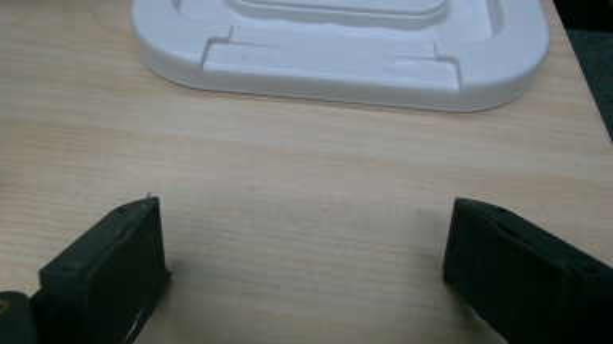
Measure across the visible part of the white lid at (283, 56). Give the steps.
Physical size: about 15.0 cm
Edges: (141, 56), (544, 56)
Size in the image = 544 - 141 = 403 px
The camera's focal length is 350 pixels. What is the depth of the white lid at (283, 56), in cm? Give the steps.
Depth = focal length * physical size / size in the image = 350 * 15.0 / 403 = 13.0 cm
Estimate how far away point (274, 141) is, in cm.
12.3
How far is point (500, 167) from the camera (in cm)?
11.7
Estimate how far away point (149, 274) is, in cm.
7.9
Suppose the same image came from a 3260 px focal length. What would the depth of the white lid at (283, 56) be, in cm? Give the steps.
Depth = focal length * physical size / size in the image = 3260 * 15.0 / 403 = 121.3 cm
